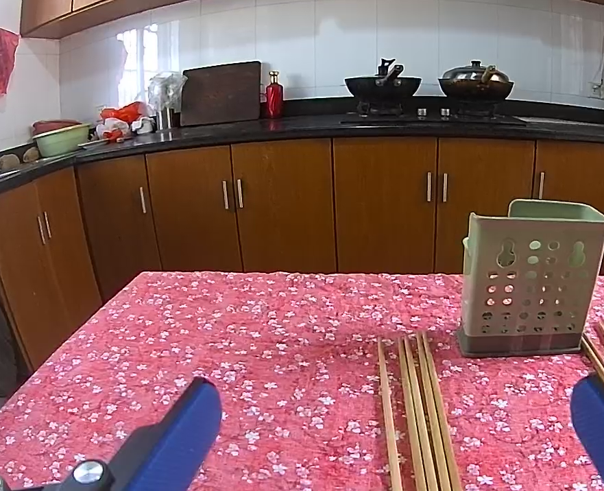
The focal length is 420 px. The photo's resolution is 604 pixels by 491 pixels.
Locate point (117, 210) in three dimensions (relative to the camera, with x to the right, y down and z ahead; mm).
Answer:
(-818, -157, 1724)

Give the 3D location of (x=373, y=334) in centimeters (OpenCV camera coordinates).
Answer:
(7.4, 9.5, 43.6)

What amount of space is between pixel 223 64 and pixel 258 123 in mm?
425

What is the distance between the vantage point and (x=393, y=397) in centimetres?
33.9

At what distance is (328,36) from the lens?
1.888m

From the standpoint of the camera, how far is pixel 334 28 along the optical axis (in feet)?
6.137

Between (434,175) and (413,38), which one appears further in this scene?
(413,38)

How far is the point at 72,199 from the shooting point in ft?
5.513

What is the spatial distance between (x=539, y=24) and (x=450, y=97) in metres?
0.745

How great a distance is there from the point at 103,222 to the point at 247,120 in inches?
32.78

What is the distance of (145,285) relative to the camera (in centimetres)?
60.7

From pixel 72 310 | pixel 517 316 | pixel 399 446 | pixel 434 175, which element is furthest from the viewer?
pixel 72 310

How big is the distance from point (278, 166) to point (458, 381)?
1.298 meters

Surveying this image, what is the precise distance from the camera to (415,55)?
1.846 m

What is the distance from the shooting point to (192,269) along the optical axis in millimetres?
1754

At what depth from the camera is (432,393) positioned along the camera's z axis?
33.1 centimetres

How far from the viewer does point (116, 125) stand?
199.9 cm

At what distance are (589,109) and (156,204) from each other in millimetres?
2154

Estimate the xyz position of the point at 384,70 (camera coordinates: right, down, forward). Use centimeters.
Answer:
(30.2, -70.7, 157.0)

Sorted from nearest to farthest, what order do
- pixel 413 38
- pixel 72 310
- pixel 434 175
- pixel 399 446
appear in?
1. pixel 399 446
2. pixel 434 175
3. pixel 72 310
4. pixel 413 38

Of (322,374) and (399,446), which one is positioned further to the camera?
(322,374)

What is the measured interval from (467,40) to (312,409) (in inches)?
78.53

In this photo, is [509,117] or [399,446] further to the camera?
[509,117]
